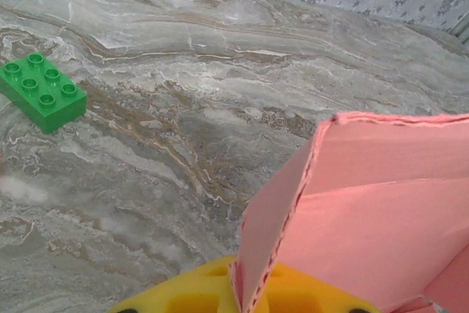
From the current fingertip position, the green block is reached by moving 13.5 cm to the left, 1.8 cm up and 14.2 cm forward.
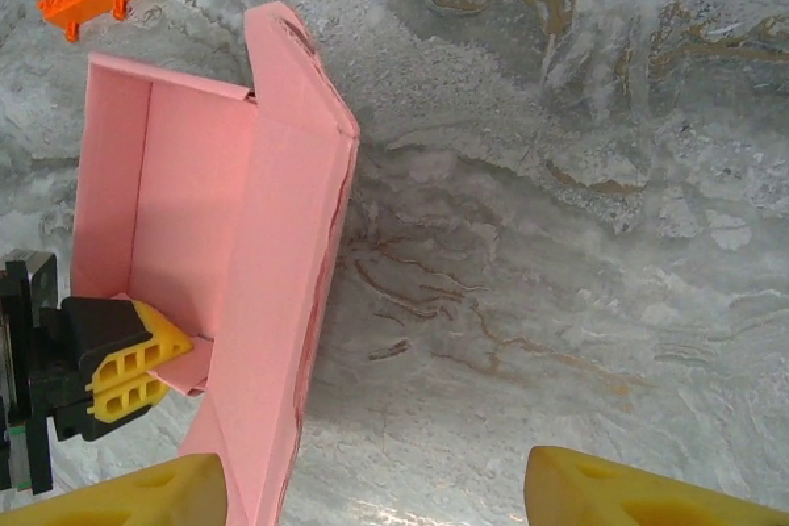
From the current fingertip position, the paper box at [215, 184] is reached by moving 8.3 cm to the left, 0.1 cm up and 20.2 cm forward.
